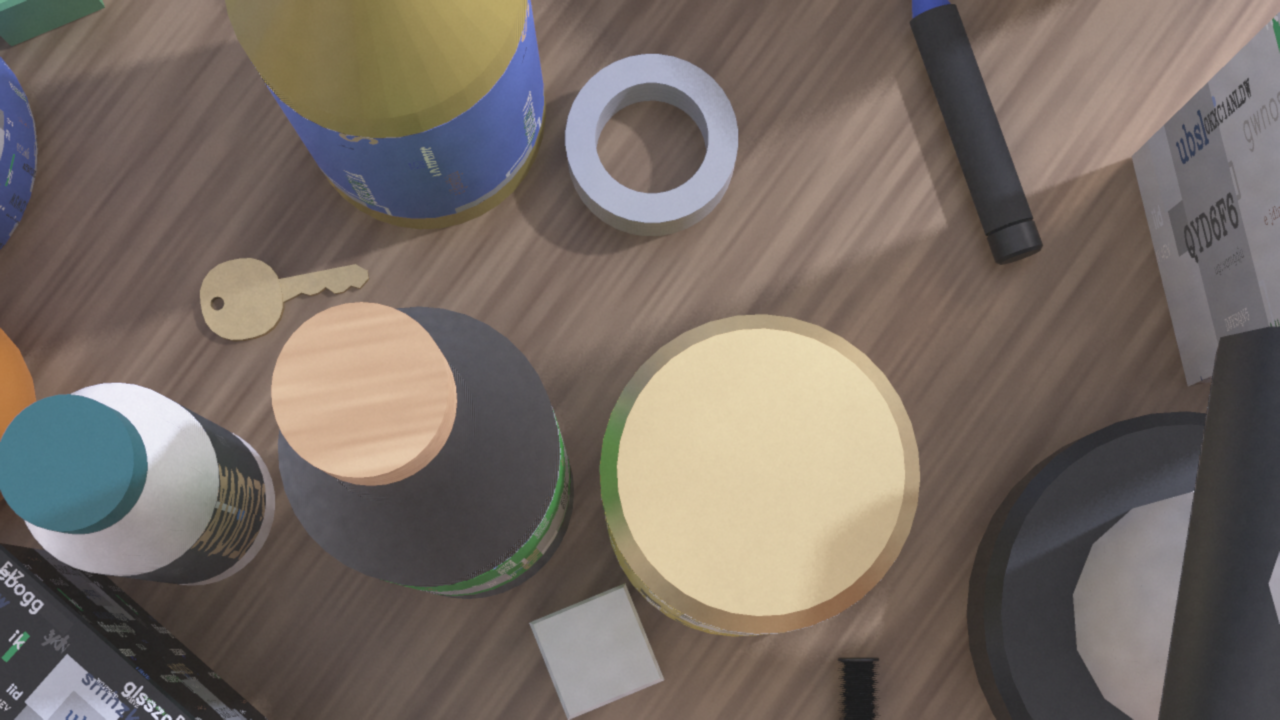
estimated width of the roll of tape:
0.048 m.
farther from viewpoint the bottle at x=421, y=449 vs the roll of tape:
The roll of tape.
